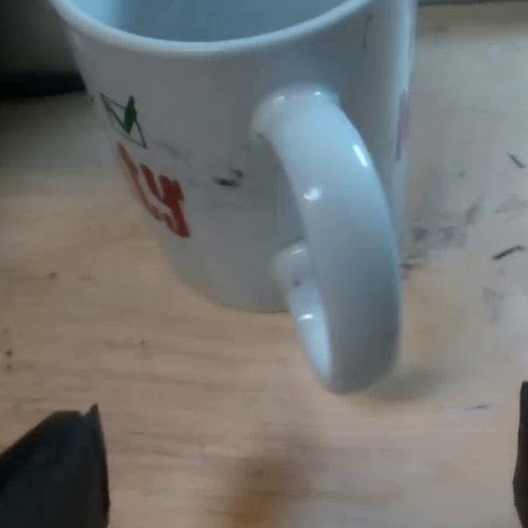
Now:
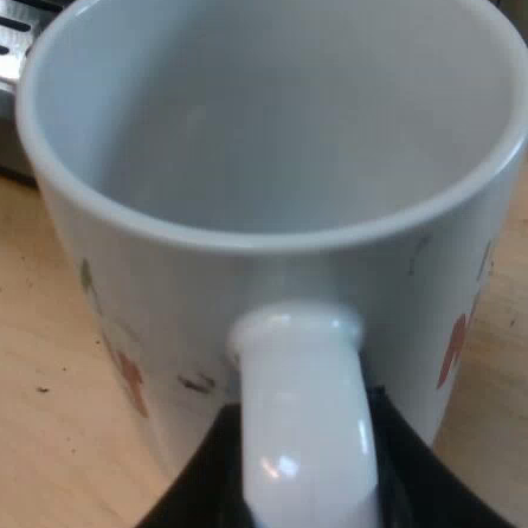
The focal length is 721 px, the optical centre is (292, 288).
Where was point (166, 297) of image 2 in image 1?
moved
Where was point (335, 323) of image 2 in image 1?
moved
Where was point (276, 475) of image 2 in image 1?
moved
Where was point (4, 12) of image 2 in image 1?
out of view
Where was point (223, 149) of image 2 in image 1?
out of view
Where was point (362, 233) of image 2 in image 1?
moved
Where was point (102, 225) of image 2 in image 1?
moved
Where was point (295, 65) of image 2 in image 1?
out of view
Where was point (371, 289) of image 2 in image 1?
moved
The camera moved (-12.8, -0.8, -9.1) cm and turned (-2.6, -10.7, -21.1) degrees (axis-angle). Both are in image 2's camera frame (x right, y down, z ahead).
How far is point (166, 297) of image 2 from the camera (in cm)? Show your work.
In image 1: it moved, so can't triangulate
Estimated depth ≈ 10.8 cm
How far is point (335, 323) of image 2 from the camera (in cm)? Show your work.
In image 1: it moved, so can't triangulate
Estimated depth ≈ 10.5 cm
